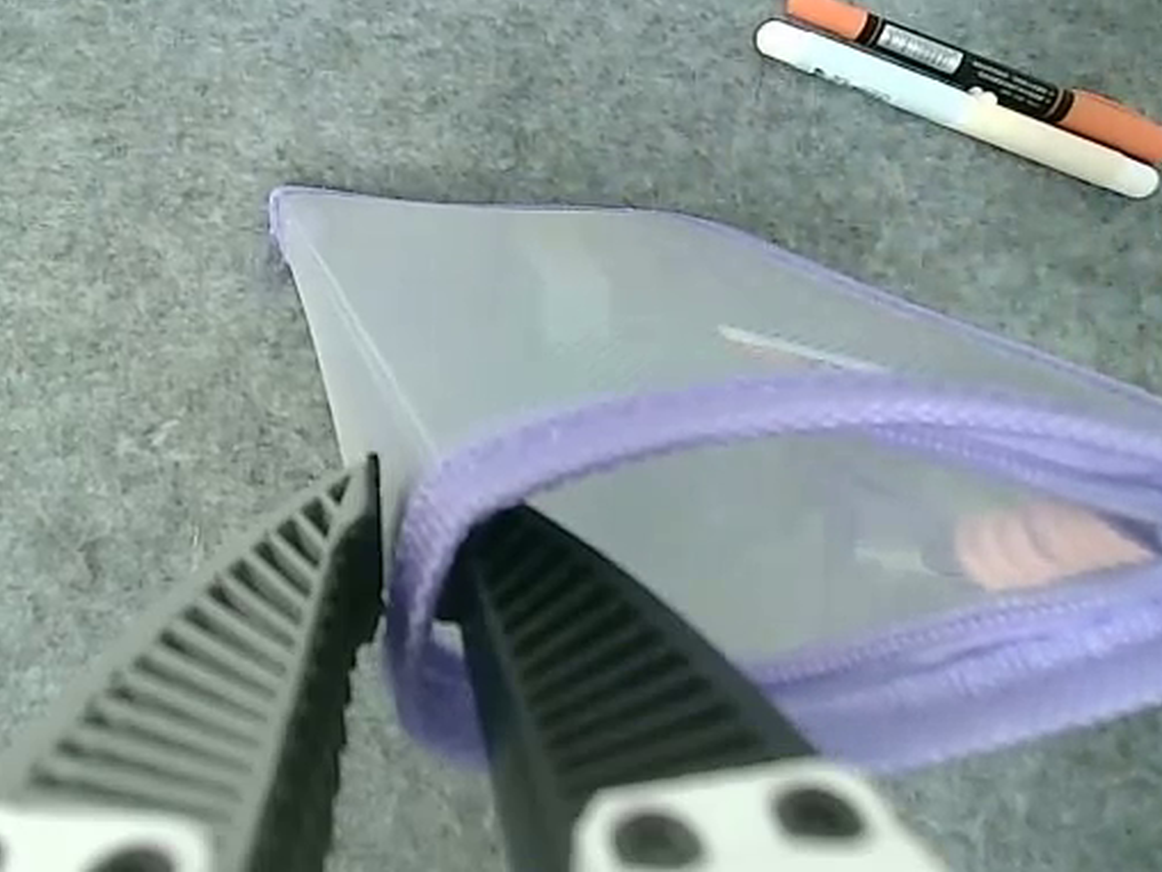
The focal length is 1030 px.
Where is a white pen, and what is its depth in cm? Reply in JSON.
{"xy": [975, 115], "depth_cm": 34.2}
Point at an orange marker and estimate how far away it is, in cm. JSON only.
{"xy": [1076, 111], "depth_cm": 34.6}
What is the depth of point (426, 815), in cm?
27.2
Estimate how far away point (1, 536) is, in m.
0.273
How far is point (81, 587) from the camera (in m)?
0.273
